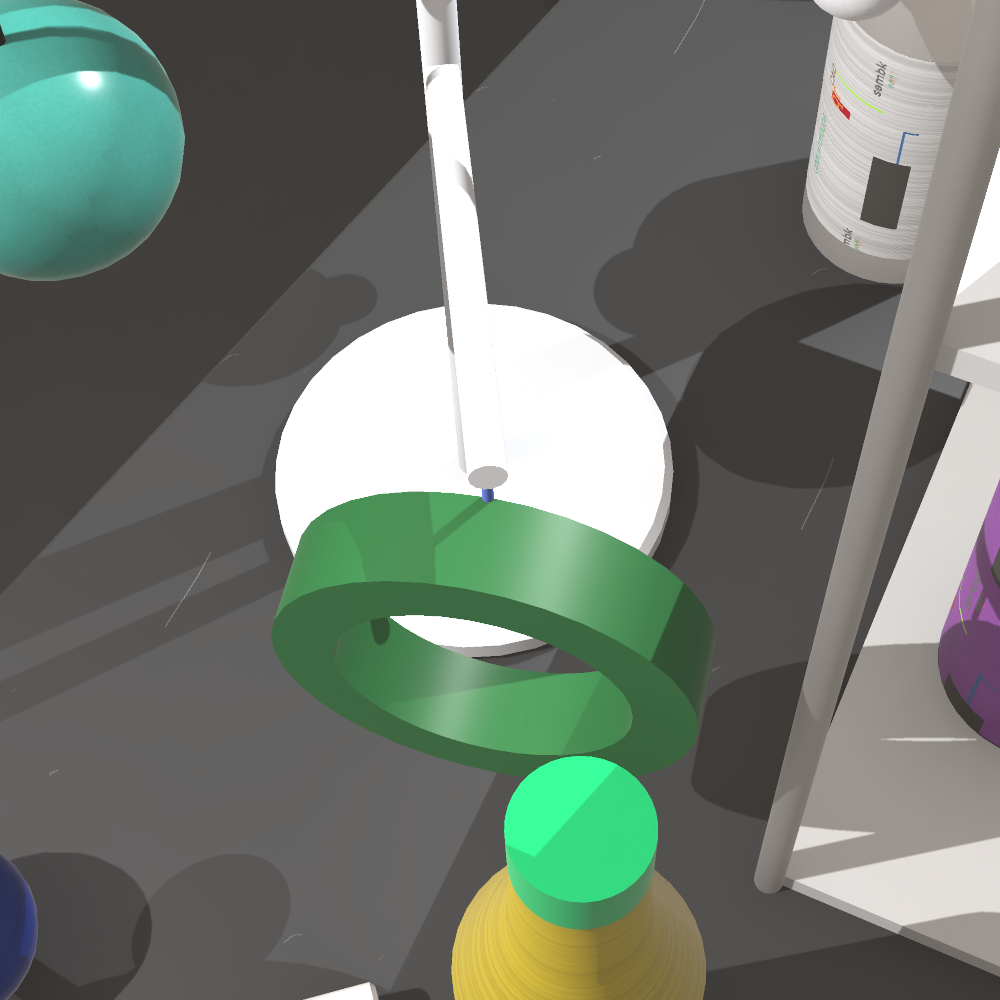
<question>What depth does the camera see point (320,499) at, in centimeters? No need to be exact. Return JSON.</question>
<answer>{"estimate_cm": 67}</answer>
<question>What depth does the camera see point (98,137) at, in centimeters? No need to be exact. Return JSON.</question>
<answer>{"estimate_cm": 44}</answer>
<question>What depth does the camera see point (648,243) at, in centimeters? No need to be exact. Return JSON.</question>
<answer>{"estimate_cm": 74}</answer>
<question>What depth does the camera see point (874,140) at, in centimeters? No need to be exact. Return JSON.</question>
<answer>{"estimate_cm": 66}</answer>
